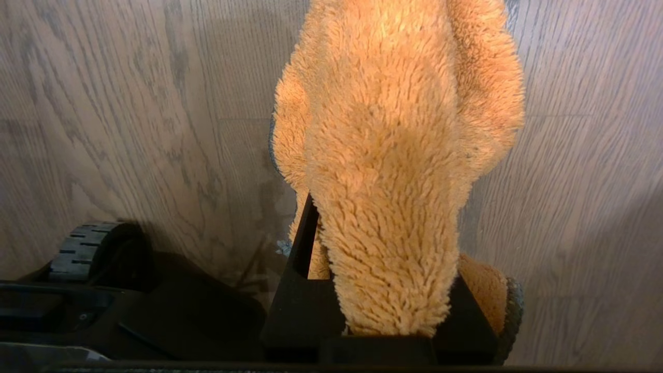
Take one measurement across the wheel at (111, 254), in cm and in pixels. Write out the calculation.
Physical size ≈ 12.9 cm
Edges: (60, 249), (151, 258)
Size in the image = sqrt((151 - 60)^2 + (258 - 249)^2) = 91 px
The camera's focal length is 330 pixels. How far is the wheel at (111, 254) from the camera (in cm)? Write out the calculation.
Distance from the camera = focal length * physical size / size in the image = 330 * 12.9 / 91 = 46.8 cm
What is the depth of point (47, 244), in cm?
55.5
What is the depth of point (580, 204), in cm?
50.2
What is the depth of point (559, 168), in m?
0.47
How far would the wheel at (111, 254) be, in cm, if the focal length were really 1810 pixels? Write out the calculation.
Distance from the camera = focal length * physical size / size in the image = 1810 * 12.9 / 91 = 256.6 cm
